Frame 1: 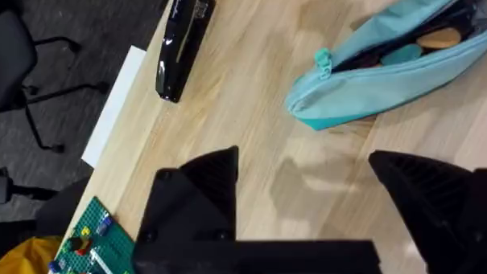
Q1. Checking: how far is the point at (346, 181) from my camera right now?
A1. 373 mm

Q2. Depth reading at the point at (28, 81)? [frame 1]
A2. 2137 mm

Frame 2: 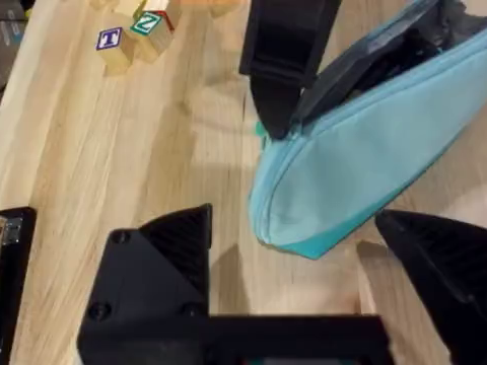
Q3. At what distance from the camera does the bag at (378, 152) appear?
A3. 232 mm

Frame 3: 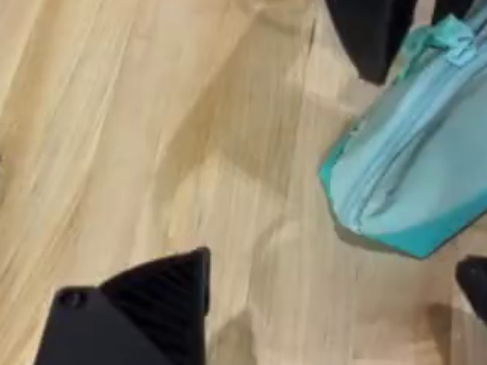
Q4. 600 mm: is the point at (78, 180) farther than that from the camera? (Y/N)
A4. N

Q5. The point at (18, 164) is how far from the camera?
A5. 394 mm

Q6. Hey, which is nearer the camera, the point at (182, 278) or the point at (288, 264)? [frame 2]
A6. the point at (182, 278)

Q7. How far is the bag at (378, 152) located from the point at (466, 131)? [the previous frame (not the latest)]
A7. 124 mm

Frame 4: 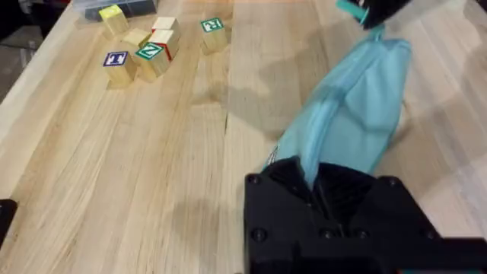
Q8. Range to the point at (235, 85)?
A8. 365 mm

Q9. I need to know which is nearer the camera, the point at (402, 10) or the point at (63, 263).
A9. the point at (63, 263)

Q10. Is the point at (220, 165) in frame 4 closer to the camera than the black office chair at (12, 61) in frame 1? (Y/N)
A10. Y

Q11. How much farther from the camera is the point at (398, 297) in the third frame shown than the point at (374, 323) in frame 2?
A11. 198 mm

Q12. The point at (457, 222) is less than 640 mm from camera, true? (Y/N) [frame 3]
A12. Y

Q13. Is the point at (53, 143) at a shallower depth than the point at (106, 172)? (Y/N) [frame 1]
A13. N

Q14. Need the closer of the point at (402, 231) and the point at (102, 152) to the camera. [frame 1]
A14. the point at (402, 231)

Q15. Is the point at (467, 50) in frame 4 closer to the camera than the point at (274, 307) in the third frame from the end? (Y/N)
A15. N

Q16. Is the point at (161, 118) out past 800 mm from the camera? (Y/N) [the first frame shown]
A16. N

